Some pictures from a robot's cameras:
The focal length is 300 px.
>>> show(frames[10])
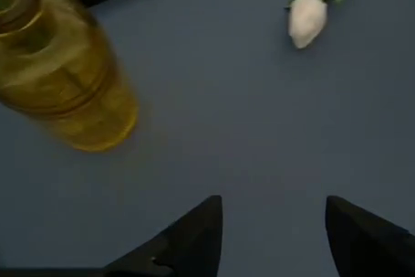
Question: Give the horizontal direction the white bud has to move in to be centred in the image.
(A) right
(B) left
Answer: B

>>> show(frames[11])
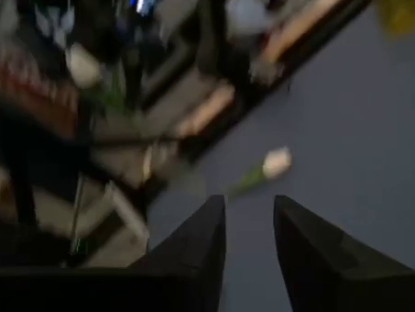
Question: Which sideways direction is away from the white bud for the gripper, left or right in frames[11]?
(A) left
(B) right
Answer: A

